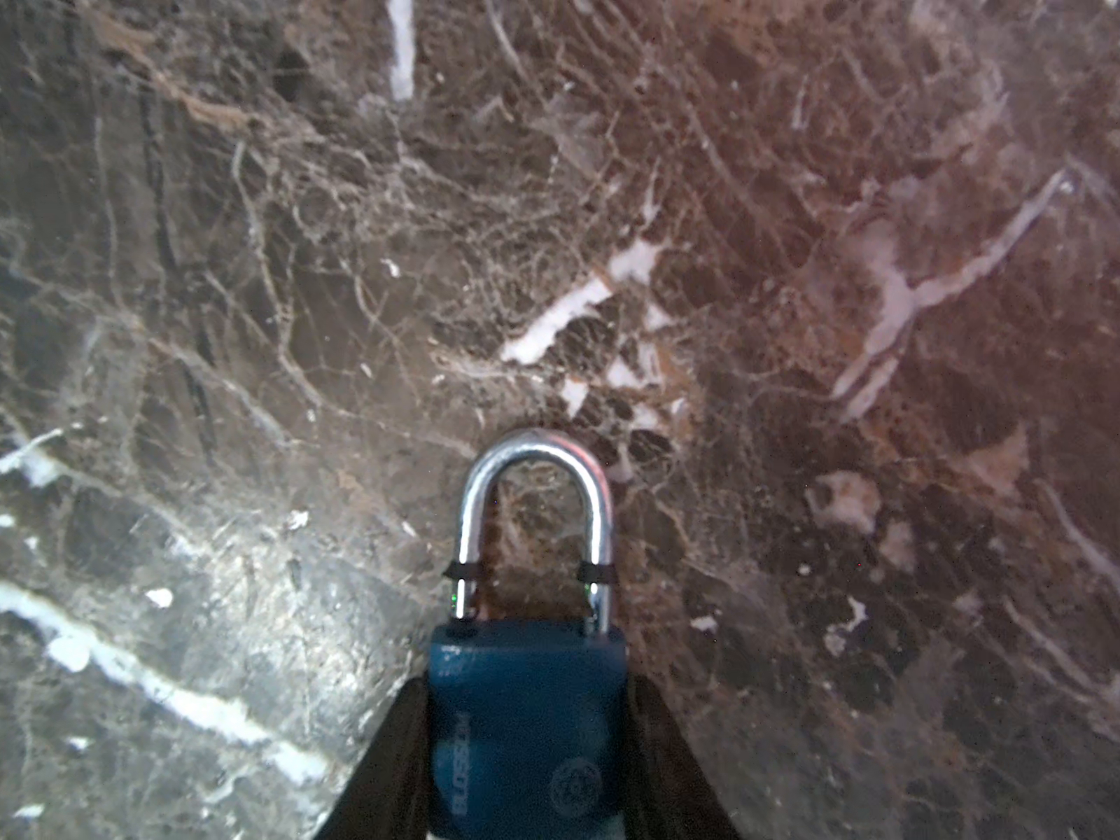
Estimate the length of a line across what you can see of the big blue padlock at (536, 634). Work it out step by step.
Actual size ≈ 3.6 cm
Edge pixels: (432, 634), (622, 634)
Apparent size = 622 - 432 = 190 px
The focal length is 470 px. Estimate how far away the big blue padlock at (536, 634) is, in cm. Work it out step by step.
Depth = focal length × actual size / apparent size = 470 × 3.6 / 190 = 8.9 cm
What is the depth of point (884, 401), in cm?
10.3
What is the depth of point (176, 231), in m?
0.096
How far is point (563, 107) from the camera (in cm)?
9.9
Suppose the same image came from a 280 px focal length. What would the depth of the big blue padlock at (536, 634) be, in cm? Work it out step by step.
Depth = focal length × actual size / apparent size = 280 × 3.6 / 190 = 5.3 cm
